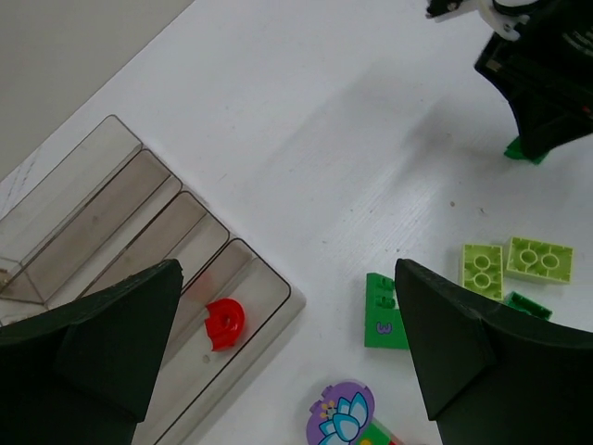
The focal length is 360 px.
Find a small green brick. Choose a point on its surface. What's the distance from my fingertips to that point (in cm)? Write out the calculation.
Where the fingertips would meet: pixel (284, 267), depth: about 14.9 cm
Small green brick: pixel (534, 260), depth: about 30.2 cm
Ahead = object depth - fingertip depth = 30.2 - 14.9 = 15.3 cm
Right of the fingertips: about 20.3 cm
Down from the fingertips: about 1.1 cm
Distance = sqrt(ahead^2 + right^2 + down^2) = sqrt(15.3^2 + 20.3^2 + 1.1^2) = 25.4 cm
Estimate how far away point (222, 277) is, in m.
0.383
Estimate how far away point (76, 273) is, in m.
0.429
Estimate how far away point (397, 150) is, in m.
0.385
